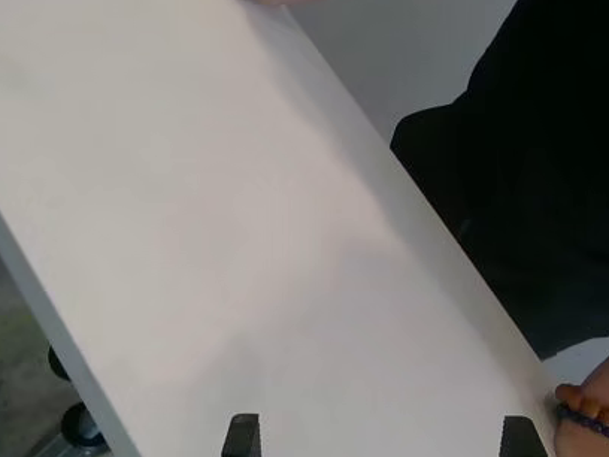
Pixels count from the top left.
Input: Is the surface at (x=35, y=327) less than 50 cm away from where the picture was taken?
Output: No
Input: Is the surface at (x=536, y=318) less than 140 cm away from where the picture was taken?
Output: Yes
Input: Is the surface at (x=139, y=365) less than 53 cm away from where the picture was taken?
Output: Yes
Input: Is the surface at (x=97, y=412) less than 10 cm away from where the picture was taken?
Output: No
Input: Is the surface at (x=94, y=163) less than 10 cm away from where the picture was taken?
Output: No
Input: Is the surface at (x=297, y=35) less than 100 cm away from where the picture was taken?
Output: Yes
